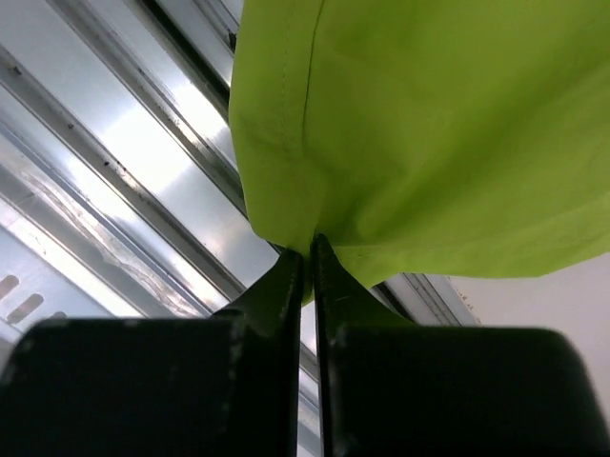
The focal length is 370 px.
1. What is the distance between point [194, 184] and point [53, 16], measured point to point? (Unit: inches)
2.8 inches
2. how far away is point [584, 221] from the camera in this shot
(Unit: inches)
6.6 inches
3. How much distance separates the camera from point [227, 140]? (Unit: inches)
5.8 inches
4. how far apart point [570, 292] and point [584, 221]
(Unit: inches)
1.9 inches
5. From where this photo was taken, how far away is point [368, 61]? (Unit: inches)
5.1 inches
6. Along the viewing direction, how far away is point [570, 292]? (Unit: inches)
7.7 inches
